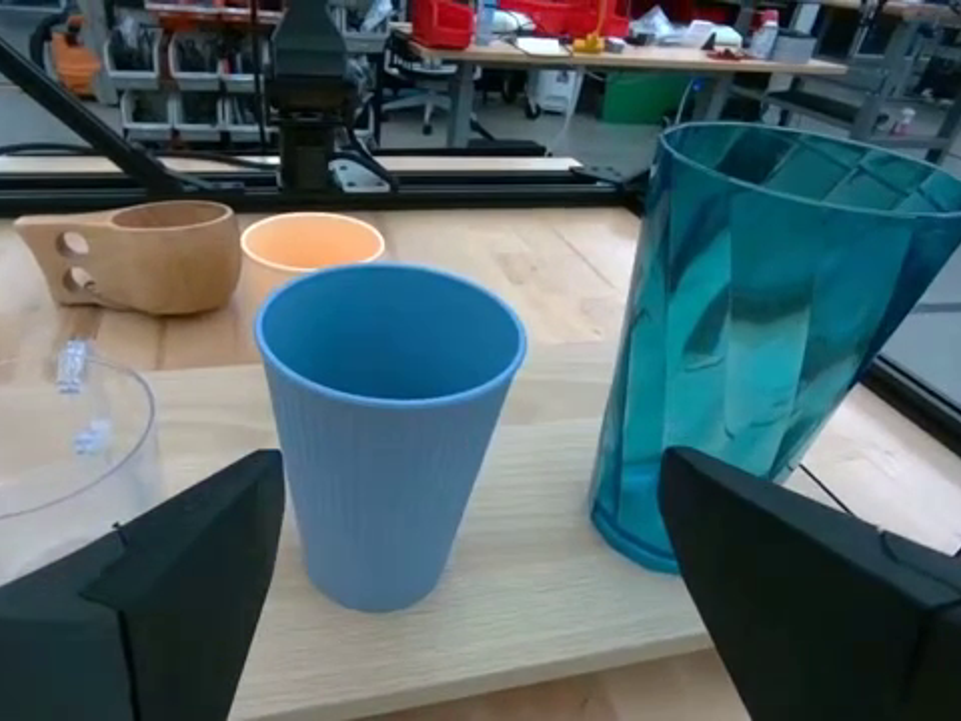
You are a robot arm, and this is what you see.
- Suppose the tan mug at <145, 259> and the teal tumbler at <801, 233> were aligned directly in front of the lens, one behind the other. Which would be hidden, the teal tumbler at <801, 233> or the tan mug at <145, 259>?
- the tan mug
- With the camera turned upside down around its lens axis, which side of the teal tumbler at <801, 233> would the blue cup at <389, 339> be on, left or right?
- right
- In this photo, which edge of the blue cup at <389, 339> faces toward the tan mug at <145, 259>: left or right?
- left
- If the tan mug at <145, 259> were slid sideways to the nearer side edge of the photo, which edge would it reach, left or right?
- left
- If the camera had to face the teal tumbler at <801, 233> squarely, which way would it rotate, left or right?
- right
